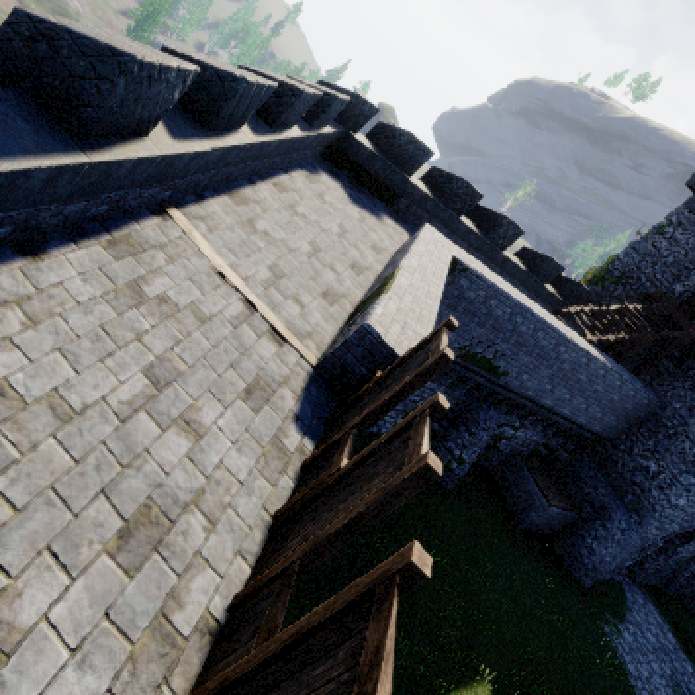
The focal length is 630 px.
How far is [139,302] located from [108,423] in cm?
175

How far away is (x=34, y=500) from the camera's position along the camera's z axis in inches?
166

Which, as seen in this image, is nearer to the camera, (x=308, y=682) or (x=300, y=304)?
(x=308, y=682)

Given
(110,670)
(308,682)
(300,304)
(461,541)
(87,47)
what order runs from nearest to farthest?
1. (308,682)
2. (110,670)
3. (87,47)
4. (300,304)
5. (461,541)

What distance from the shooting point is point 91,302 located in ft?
19.0

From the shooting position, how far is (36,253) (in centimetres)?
564

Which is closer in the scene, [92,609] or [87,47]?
[92,609]

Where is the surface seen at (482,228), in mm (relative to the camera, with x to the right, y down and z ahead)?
(4747, -4370, 22526)

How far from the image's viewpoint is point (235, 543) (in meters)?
5.43

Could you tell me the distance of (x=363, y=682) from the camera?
287cm

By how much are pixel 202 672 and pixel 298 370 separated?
411cm

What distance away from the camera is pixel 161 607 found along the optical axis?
4539 mm

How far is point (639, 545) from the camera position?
2897cm

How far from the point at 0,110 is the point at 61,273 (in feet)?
5.30

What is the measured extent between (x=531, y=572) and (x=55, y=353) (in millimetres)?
22626

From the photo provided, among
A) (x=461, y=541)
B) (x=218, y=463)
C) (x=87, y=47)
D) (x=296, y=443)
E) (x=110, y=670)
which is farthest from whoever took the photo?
(x=461, y=541)

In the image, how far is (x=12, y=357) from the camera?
186 inches

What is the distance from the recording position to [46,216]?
5508 millimetres

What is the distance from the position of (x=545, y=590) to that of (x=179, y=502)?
71.7 feet

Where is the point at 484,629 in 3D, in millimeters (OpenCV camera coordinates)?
(3702, 7688, 19703)

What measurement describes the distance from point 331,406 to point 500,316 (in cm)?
1132

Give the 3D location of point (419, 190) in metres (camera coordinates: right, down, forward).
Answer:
(2.18, -4.89, 19.06)

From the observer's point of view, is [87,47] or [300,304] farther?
[300,304]
